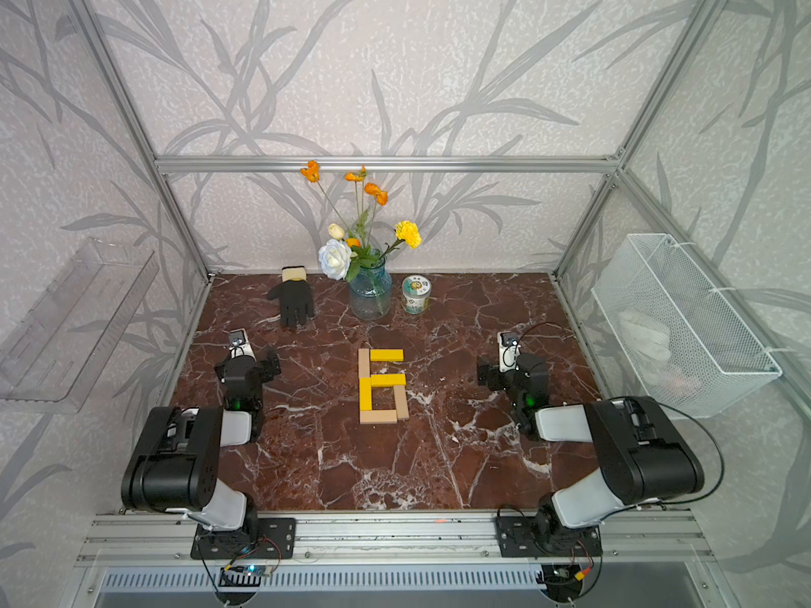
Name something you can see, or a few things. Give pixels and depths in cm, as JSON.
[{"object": "yellow block", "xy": [366, 384], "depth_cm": 96.8}, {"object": "yellow block", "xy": [378, 379], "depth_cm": 97.8}, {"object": "natural wooden block", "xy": [401, 406], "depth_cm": 92.8}, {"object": "yellow block near vase", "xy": [375, 355], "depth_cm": 103.1}, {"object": "natural wooden block", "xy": [388, 417], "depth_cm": 91.2}, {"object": "short natural wooden block", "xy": [363, 354], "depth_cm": 102.5}]
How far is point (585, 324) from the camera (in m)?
1.16
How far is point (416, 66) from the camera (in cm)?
81.2
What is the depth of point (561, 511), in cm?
63.6
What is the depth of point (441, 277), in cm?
122.6
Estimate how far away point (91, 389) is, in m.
0.61
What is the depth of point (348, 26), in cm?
75.5
